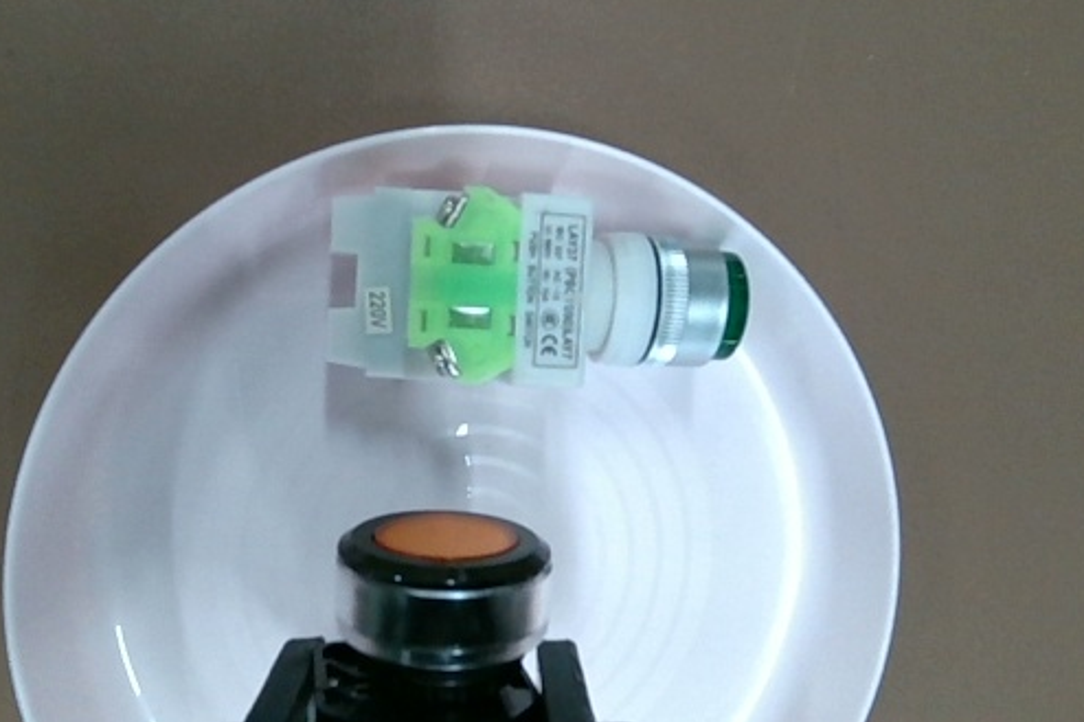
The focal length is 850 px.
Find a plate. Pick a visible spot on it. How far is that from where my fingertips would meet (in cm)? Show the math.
Where the fingertips would meet: at (429, 683), depth ~ 16.4 cm
Plate: at (712, 503), depth ~ 19.0 cm
Ahead = object depth - fingertip depth = 19.0 - 16.4 = 2.6 cm
Right of the fingertips ~ 6.2 cm
Down from the fingertips ~ -3.1 cm
Total distance = sqrt(ahead**2 + right**2 + down**2) = sqrt(2.6**2 + 6.2**2 + (-3.1)**2) = 7.4 cm
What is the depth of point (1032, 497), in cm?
21.1
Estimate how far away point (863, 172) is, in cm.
19.8
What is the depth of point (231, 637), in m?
0.18
